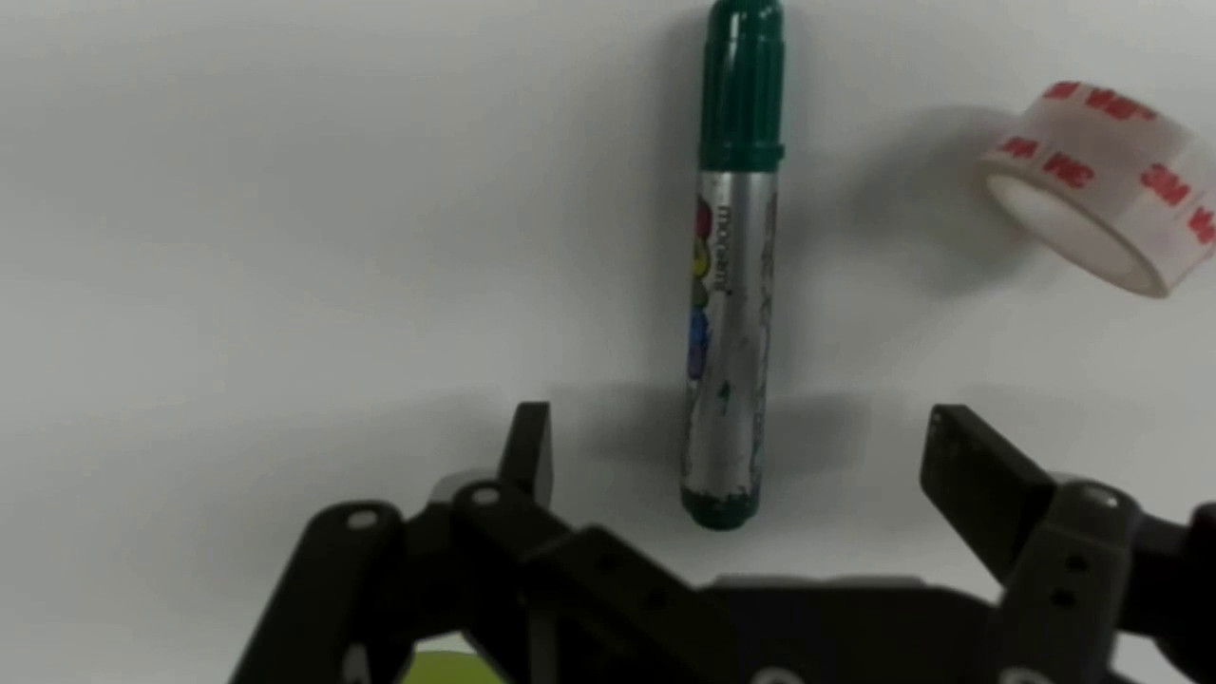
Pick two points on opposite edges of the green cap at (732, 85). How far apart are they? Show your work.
Actual span ≈ 1.6 cm
Endpoints: (703, 85), (782, 86)
Span in the image = sqrt((782 - 703)^2 + (86 - 85)^2) = 79 px
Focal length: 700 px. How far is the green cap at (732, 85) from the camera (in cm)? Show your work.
Depth = focal length * actual span / span in the image = 700 * 1.6 / 79 = 14.2 cm
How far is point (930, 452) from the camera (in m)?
0.158
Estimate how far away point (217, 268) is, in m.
0.164
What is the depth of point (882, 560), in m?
0.196
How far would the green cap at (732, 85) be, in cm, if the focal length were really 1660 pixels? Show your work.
Depth = focal length * actual span / span in the image = 1660 * 1.6 / 79 = 33.6 cm
